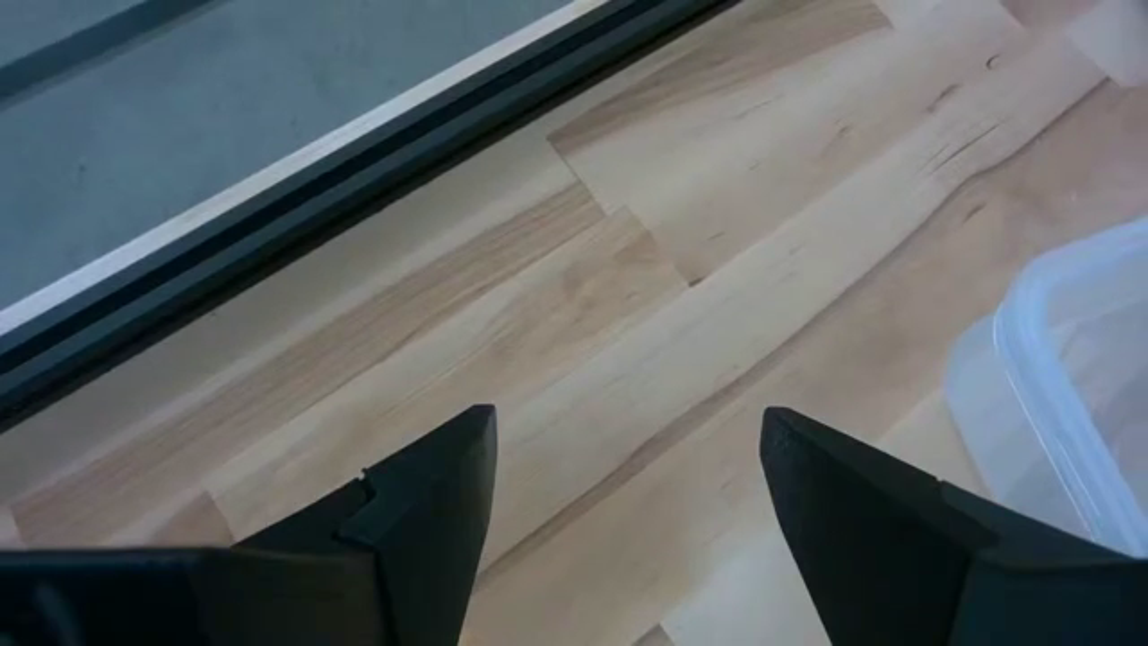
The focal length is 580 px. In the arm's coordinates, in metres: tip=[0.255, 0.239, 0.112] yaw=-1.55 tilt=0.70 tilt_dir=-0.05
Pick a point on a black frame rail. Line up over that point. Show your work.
Black frame rail: pixel (146, 302)
Going straight down, the gripper lands at: (582, 495)
Offset right in the image: about -0.185 m
Offset up in the image: about 0.075 m
Image right, in the arm's axes = (cos(yaw), sin(yaw)) = (cos(-1.55), sin(-1.55)) = (0.021, -1.000)
Image up, in the arm's axes = (-sin(yaw), cos(yaw)) = (1.000, 0.021)
Move = offset right * image right + offset up * image up = -0.185 * (0.021, -1.000) + 0.075 * (1.000, 0.021) = (0.071, 0.187) m
Target = tip + move = (0.255, 0.239) + (0.071, 0.187) = (0.326, 0.426) m
Length of the move = sqrt(0.071^2 + 0.187^2) = 0.200 m
Lined up before moving (within 0.02 m)? 0.200 >= 0.02, so no
